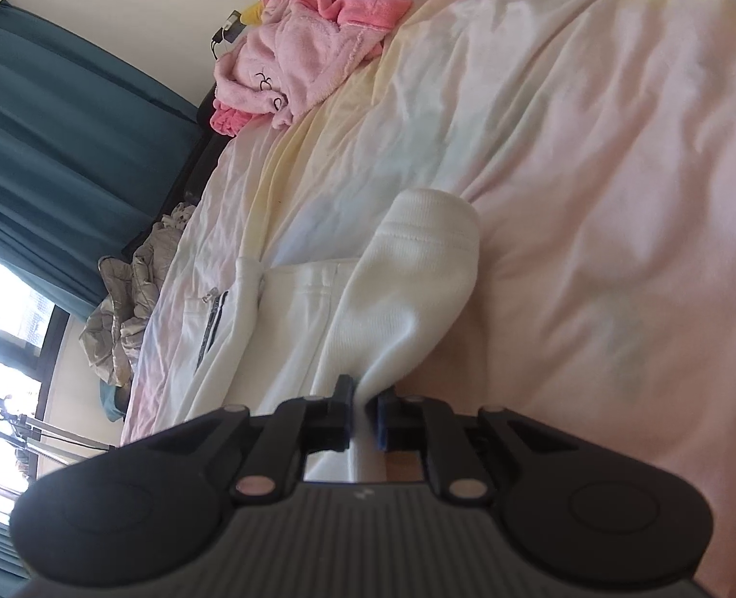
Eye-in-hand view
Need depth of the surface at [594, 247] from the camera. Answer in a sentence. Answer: The range from the camera to the surface at [594, 247] is 12.7 cm.
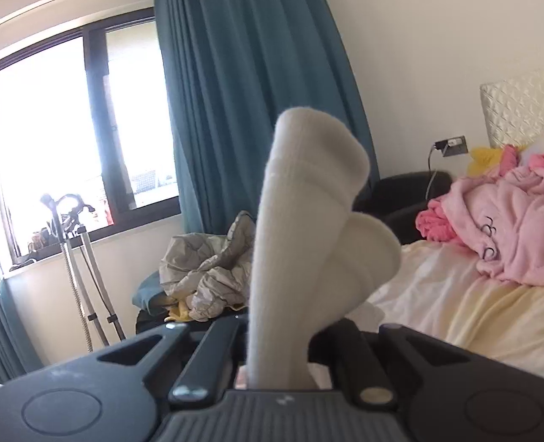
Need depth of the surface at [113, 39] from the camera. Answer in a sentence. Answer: The range from the camera to the surface at [113, 39] is 163.1 cm.
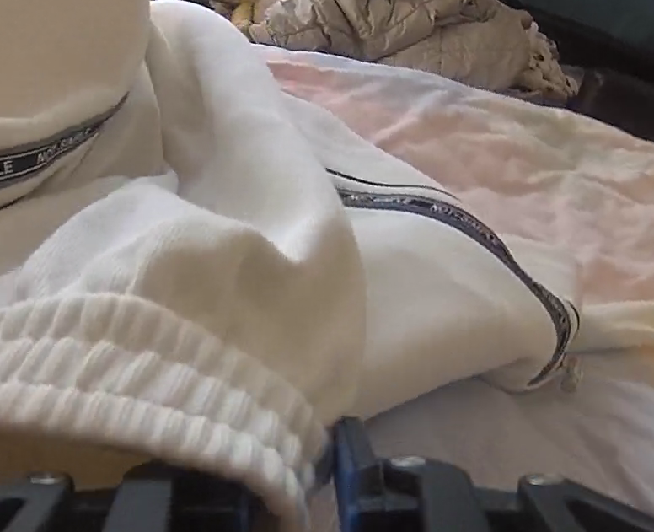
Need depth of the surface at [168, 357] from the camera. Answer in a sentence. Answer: The range from the camera to the surface at [168, 357] is 11.5 cm.
